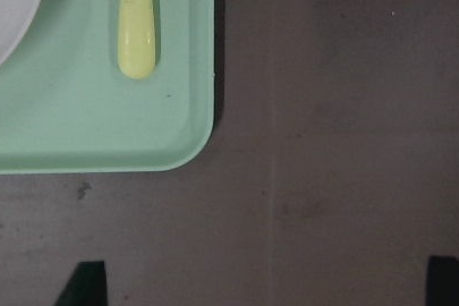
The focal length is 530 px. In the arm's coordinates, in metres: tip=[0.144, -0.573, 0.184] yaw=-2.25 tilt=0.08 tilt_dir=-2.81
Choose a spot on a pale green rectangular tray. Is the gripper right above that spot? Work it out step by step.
Pale green rectangular tray: at (59, 110)
Where the gripper would land: (227, 134)
Gap right in the picture: about -0.103 m
Gap up in the picture: about 0.020 m
Picture right, in the arm's axes = (cos(yaw), sin(yaw)) = (cos(-2.25), sin(-2.25)) = (-0.628, -0.778)
Picture up, in the arm's axes = (-sin(yaw), cos(yaw)) = (0.778, -0.628)
Move = gap right * picture right + gap up * picture up = -0.103 * (-0.628, -0.778) + 0.020 * (0.778, -0.628) = (0.080, 0.068) m
Goal = tip + move = (0.144, -0.573) + (0.080, 0.068) = (0.224, -0.505) m
Length of the move = sqrt(0.080^2 + 0.068^2) = 0.105 m
Lined up (within 0.02 m)? 0.105 >= 0.02, so no
